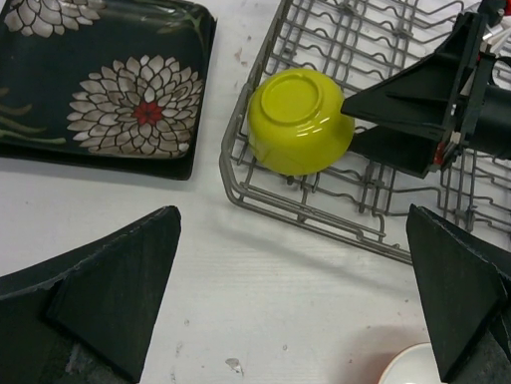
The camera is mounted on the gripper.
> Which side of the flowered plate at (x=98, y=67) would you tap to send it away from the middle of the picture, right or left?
right
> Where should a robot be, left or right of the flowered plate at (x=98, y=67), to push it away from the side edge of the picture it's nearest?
left
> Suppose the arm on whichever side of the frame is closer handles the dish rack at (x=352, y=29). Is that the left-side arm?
no
